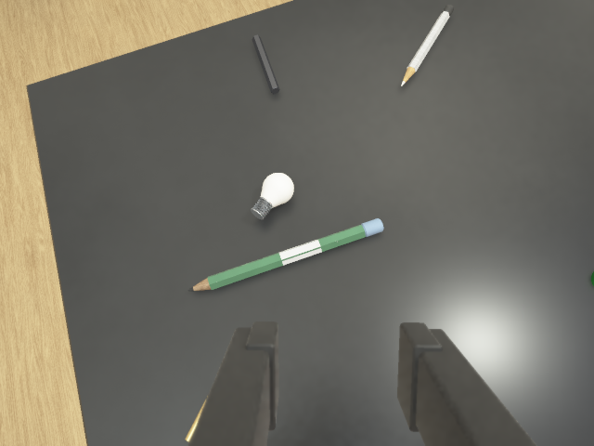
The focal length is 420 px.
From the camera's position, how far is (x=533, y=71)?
1.198 feet

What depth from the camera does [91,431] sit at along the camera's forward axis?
255mm

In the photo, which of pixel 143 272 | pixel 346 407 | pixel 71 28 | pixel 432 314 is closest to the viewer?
pixel 346 407

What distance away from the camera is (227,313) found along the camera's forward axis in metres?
0.283

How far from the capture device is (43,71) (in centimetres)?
160.0

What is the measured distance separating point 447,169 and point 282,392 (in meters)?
0.205

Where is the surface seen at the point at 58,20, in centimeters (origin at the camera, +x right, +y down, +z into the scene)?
(-98.7, -83.4, 172.3)

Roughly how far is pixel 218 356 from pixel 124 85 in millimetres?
259

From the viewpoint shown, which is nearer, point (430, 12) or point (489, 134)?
point (489, 134)

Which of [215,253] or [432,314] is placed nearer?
[432,314]

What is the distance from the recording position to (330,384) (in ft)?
0.856

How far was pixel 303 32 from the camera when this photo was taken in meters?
0.399

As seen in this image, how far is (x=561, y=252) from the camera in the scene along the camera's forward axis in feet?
0.958

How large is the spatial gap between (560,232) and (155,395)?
0.976ft

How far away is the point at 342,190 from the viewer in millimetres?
321

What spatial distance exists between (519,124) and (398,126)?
98 millimetres

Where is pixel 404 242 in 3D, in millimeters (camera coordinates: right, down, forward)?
(77, 14, 300)
